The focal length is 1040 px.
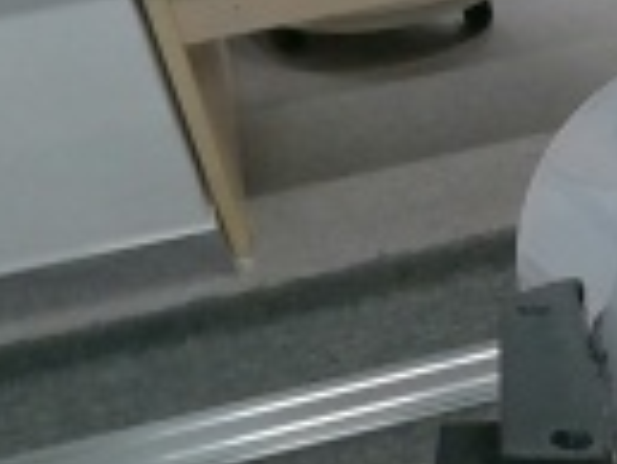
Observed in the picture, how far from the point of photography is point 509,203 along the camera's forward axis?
1480 millimetres

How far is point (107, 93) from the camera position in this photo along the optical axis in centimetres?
130.9

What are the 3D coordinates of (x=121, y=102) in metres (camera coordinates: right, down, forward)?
(-0.212, -0.151, 1.316)

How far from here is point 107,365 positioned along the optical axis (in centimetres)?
138.8

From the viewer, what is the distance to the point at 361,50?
1.887 metres

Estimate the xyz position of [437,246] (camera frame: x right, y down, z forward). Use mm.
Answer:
(182, 20, 1438)

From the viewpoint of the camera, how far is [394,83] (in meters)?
1.784

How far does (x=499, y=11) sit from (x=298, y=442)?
3.315 ft

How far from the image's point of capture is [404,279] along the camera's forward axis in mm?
1400

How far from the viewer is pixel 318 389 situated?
50.12 inches

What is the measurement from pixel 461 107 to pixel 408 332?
1.675 ft

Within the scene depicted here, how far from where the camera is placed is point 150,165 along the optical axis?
1.375 meters

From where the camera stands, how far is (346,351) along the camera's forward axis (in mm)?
1317

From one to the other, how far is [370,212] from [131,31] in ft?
1.427

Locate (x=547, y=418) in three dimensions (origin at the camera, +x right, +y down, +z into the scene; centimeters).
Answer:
(2.0, 1.5, 8.3)
